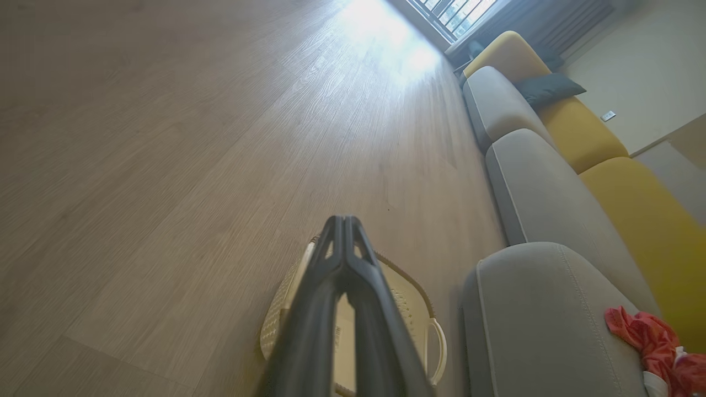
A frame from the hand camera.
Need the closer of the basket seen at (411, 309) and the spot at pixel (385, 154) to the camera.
the basket seen at (411, 309)
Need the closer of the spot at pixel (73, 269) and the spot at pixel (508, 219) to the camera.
the spot at pixel (73, 269)
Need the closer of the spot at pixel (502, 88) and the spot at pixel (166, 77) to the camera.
the spot at pixel (166, 77)
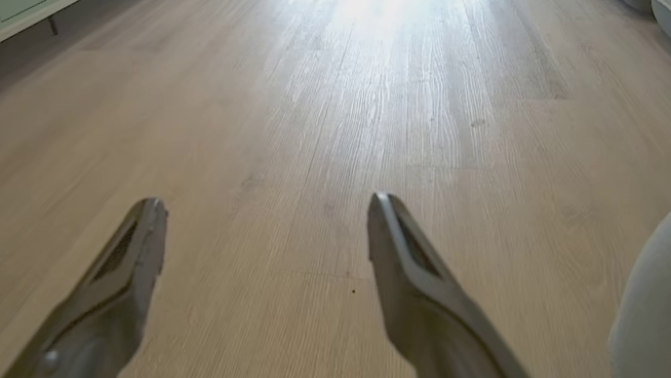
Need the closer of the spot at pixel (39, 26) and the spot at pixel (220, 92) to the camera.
the spot at pixel (220, 92)
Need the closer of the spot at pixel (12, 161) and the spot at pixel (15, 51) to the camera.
the spot at pixel (12, 161)
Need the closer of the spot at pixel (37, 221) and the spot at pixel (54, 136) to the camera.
the spot at pixel (37, 221)
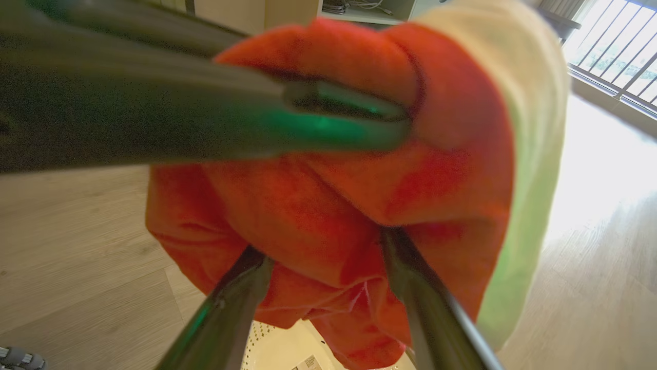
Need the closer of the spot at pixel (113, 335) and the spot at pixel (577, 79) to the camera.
the spot at pixel (113, 335)
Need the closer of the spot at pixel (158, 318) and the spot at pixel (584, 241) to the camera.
the spot at pixel (158, 318)
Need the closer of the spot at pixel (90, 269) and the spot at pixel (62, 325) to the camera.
the spot at pixel (62, 325)
